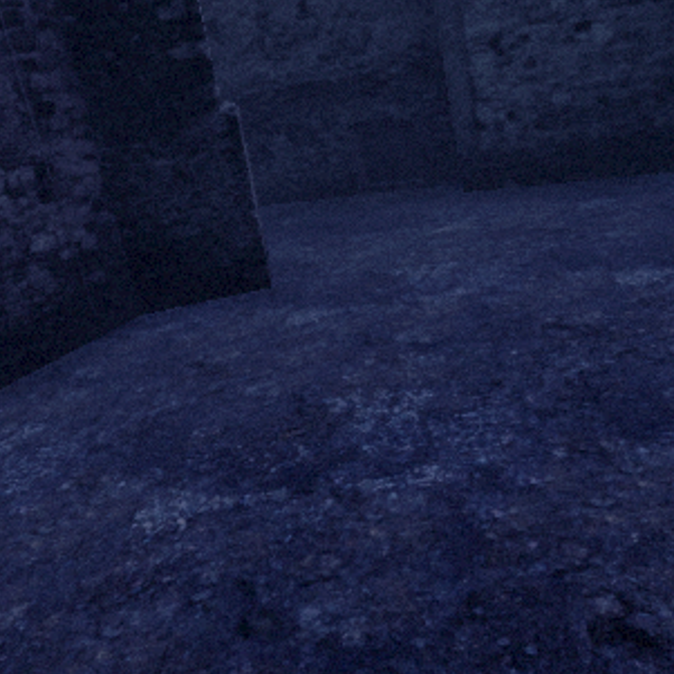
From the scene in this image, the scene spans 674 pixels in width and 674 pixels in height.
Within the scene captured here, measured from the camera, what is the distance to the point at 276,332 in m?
7.38

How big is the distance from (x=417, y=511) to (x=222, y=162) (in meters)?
5.61

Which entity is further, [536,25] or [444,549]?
[536,25]

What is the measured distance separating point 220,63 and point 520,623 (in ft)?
44.6

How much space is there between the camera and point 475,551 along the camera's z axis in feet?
12.2

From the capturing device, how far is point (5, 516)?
5.03m

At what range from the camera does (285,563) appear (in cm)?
396

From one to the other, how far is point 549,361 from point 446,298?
6.40 feet

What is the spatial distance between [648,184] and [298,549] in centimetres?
844

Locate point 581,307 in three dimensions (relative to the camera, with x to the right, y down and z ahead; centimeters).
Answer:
(216, -30, 635)

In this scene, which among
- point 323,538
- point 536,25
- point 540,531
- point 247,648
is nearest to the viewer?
point 247,648

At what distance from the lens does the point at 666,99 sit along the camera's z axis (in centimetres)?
1021

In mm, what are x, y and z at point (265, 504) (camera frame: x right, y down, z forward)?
(-424, 959, 4503)

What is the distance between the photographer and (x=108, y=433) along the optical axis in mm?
5928

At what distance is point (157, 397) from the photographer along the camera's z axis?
21.0ft

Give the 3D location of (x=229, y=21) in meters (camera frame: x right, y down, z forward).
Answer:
(-2.22, -6.53, 13.93)

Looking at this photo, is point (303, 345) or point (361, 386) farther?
point (303, 345)

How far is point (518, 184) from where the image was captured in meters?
11.8

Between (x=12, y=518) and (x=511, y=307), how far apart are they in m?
4.37

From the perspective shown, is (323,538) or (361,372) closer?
(323,538)

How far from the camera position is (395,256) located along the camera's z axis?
30.3ft

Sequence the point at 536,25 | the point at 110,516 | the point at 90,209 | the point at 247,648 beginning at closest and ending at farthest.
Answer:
the point at 247,648 → the point at 110,516 → the point at 90,209 → the point at 536,25

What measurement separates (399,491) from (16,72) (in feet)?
20.0
